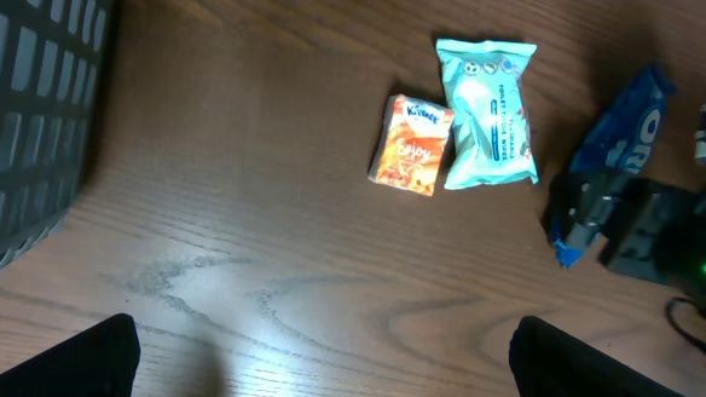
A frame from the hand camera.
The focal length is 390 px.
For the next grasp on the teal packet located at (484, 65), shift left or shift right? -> Horizontally, the teal packet located at (484, 65) is offset from the gripper to the right.
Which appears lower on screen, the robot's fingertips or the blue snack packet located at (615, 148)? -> In the shot, the robot's fingertips appear lower than the blue snack packet located at (615, 148).
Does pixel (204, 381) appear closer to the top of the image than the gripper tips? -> No.
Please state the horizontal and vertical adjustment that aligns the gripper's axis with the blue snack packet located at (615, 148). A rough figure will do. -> The alignment correction needed for the blue snack packet located at (615, 148) in the gripper frame is 0.26 metres to the right and 0.04 metres down.
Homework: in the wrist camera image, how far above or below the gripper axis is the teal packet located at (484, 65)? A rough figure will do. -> The up/down offset of the teal packet located at (484, 65) from the tool axis, in the gripper frame, is 0.03 metres up.
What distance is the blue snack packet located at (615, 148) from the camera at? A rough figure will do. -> The estimated depth of the blue snack packet located at (615, 148) from the camera is 0.35 metres.
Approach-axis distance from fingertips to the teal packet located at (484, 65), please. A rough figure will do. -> The gripper's remaining advance to be level with the teal packet located at (484, 65) is 0.25 metres.
